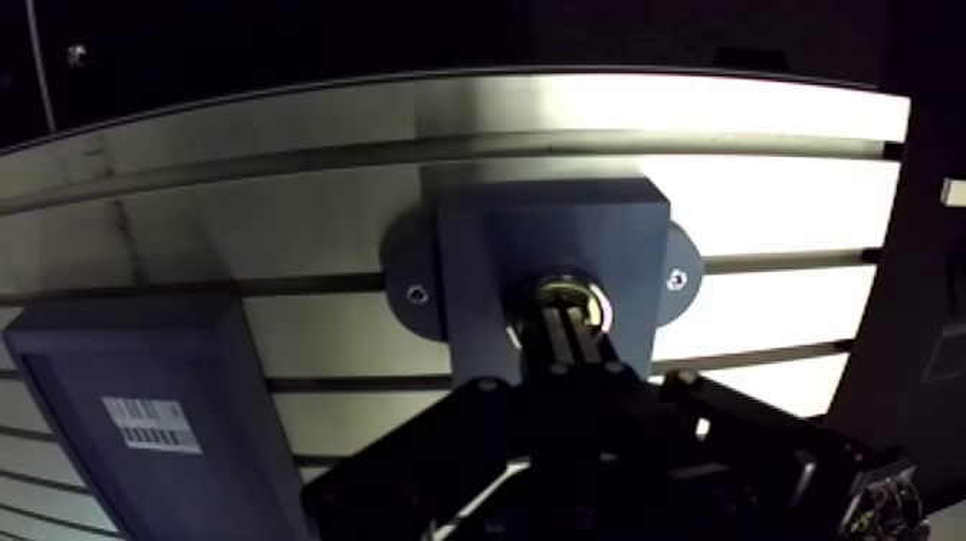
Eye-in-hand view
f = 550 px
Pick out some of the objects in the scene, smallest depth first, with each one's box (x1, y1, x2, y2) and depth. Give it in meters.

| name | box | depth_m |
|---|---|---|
| blue mounting block | [384, 178, 703, 384] | 0.178 |
| dark blue box | [4, 295, 310, 541] | 0.236 |

